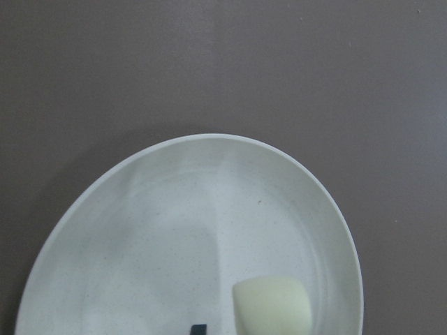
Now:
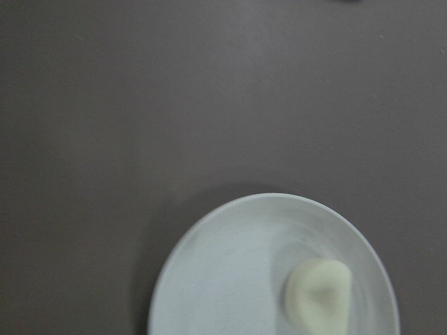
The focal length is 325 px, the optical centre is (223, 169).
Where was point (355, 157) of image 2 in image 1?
[299, 110]
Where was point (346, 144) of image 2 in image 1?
[290, 93]
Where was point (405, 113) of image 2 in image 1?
[356, 69]
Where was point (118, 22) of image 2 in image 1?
out of view
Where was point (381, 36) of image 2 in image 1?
out of view
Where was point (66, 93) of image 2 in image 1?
out of view
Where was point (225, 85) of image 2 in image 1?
out of view
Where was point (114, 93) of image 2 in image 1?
out of view
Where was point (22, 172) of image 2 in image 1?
out of view
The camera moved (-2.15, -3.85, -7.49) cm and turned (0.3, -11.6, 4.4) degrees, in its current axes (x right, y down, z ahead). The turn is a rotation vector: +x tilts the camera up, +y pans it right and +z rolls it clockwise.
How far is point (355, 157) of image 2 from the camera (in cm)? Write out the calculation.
Same point in image 1: (299, 110)
Lens distortion: small
Corrected for the turn = (299, 110) rotated by (-0.3, 11.6, -4.4) degrees = (368, 99)
Shift in y = 99 - 157 = -58 px
Pixels from centre = 99 - 169 = -70 px
Depth = (focal length · move down - pixels from centre · move ahead) / shift = (325 · (-3.85) - (-70) · (-7.49)) / (-58) = (-1251.25 - 524.3) / (-58) = -1775.55 / (-58) = 30.6 cm
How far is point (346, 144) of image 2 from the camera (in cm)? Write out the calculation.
Same point in image 1: (290, 93)
Lens distortion: small
Corrected for the turn = (290, 93) rotated by (-0.3, 11.6, -4.4) degrees = (356, 82)
Shift in y = 82 - 144 = -62 px
Pixels from centre = 82 - 169 = -87 px
Depth = (focal length · move down - pixels from centre · move ahead) / shift = (325 · (-3.85) - (-87) · (-7.49)) / (-62) = (-1251.25 - 651.63) / (-62) = -1902.88 / (-62) = 30.7 cm
